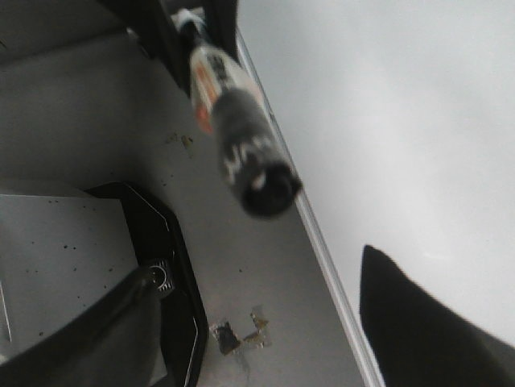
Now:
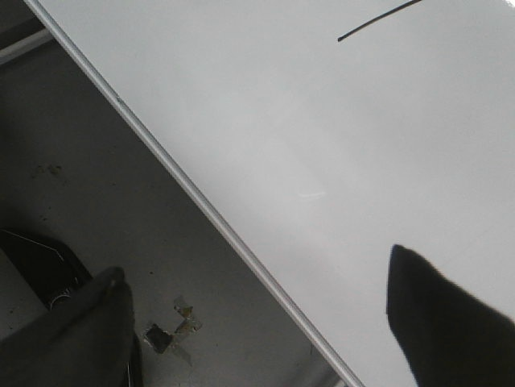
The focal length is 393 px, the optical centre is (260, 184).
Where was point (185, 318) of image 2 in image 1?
[257, 330]
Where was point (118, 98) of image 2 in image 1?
[275, 114]
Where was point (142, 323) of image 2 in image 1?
[216, 317]
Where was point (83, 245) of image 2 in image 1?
[189, 221]
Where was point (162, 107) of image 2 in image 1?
[321, 140]
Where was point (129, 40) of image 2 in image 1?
[310, 55]
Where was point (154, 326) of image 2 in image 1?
[226, 324]
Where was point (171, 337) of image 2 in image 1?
[239, 343]
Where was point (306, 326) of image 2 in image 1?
out of view
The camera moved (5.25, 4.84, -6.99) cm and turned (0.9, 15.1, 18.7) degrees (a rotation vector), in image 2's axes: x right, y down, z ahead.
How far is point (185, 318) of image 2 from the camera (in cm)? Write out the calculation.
Same point in image 1: (257, 330)
Lens distortion: small
With the camera's turn undone = (257, 330) rotated by (-0.9, -15.1, -18.7) degrees = (203, 350)
Disparity in y = 350 - 318 = 32 px
Pixels from centre = 350 - 184 = 166 px
Depth = (focal length * move down - pixels from centre * move ahead) / disparity = (393 * 4.84 - 166 * (-6.99)) / 32 = (1902.12 - (-1160.34)) / 32 = 3062.46 / 32 = 95.7 cm
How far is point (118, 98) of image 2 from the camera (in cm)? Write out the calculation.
Same point in image 1: (275, 114)
Lens distortion: small
With the camera's turn undone = (275, 114) rotated by (-0.9, -15.1, -18.7) degrees = (149, 134)
Disparity in y = 134 - 98 = 36 px
Pixels from centre = 134 - 184 = -50 px
Depth = (focal length * move down - pixels from centre * move ahead) / disparity = (393 * 4.84 - (-50) * (-6.99)) / 36 = (1902.12 - 349.5) / 36 = 1552.62 / 36 = 43.1 cm
